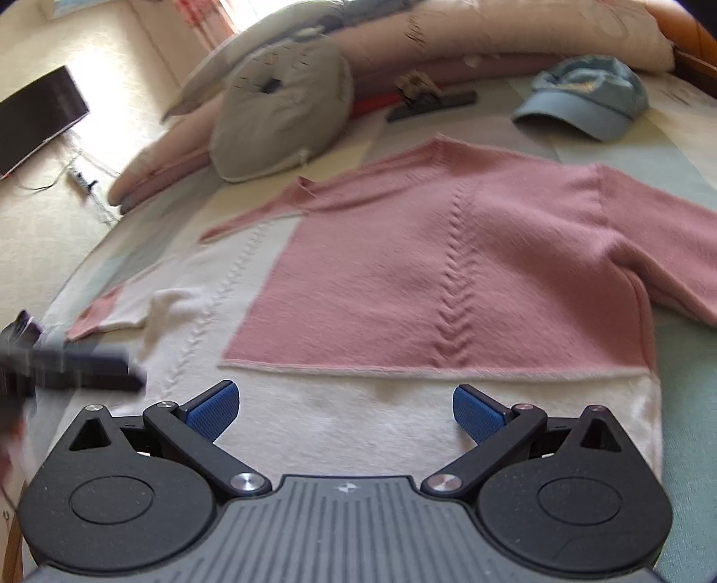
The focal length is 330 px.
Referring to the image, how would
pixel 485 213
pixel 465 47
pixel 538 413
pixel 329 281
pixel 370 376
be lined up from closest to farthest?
pixel 538 413 < pixel 370 376 < pixel 485 213 < pixel 329 281 < pixel 465 47

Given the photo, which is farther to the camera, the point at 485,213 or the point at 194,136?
the point at 194,136

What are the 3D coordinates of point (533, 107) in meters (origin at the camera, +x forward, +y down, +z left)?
(0.297, -0.237, -0.220)

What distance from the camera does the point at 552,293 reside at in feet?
0.527

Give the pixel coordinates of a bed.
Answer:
[686, 171]

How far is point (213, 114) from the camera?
734 mm

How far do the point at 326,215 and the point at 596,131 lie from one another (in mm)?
321

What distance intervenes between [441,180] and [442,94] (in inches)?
14.56

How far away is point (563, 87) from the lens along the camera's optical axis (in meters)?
0.282

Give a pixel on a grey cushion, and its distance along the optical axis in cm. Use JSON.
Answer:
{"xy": [282, 117], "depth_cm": 48.2}

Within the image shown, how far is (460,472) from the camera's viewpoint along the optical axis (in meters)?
0.061

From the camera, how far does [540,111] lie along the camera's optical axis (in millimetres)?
282

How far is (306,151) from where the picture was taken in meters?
0.484

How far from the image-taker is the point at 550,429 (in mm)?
78

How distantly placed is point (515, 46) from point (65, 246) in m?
2.033

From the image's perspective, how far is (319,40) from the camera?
1.569ft

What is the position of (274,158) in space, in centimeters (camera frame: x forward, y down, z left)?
(50.5, -24.8, 12.1)

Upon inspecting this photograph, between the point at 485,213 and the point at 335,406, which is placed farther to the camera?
the point at 485,213

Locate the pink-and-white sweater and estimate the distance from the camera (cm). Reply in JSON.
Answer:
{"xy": [403, 278], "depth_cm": 22.0}

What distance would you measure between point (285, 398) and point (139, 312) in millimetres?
299

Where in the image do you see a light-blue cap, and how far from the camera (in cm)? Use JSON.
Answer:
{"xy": [587, 99], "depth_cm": 26.0}
